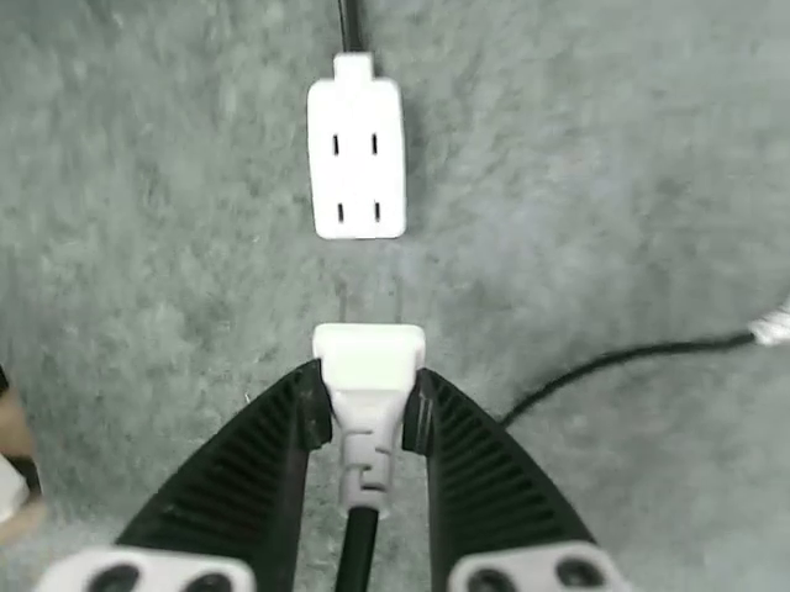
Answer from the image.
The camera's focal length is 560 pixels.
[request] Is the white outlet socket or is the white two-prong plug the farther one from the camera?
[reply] The white outlet socket
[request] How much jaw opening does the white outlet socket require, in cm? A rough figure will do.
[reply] 3cm
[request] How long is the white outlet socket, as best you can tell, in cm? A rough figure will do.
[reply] 6cm
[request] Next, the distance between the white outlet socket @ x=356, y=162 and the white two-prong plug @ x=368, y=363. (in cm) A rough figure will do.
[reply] 7cm
